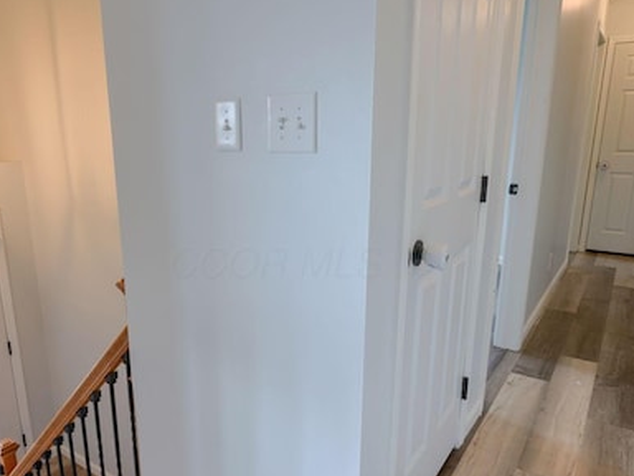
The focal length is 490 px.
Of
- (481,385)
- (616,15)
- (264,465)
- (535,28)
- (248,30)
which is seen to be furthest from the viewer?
(616,15)

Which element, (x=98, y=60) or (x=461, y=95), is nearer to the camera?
(x=461, y=95)

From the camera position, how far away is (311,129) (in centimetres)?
101

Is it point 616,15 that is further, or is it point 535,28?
point 616,15

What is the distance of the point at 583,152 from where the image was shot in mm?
4598

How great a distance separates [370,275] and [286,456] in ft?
1.78

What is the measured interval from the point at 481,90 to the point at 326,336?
0.98 metres

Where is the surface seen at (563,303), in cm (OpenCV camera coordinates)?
(180, 49, 374)

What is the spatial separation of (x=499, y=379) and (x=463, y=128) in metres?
1.55

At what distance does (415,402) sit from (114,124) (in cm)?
115

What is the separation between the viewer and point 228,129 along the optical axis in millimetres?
1111

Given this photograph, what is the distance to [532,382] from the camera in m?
2.52

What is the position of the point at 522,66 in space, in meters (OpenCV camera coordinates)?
(1.11, -0.92, 2.83)

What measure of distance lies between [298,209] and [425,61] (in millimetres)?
444

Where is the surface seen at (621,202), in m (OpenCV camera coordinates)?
(3.04, -0.34, 5.24)

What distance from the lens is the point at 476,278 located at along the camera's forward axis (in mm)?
1861

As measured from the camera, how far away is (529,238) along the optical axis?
289 cm

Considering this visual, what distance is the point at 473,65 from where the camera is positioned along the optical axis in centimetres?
149

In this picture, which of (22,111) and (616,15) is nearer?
(22,111)

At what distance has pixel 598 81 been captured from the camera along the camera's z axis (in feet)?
16.6

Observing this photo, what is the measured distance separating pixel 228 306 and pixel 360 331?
37cm

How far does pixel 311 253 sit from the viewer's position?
106 cm

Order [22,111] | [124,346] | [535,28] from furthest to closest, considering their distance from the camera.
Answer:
[22,111]
[535,28]
[124,346]
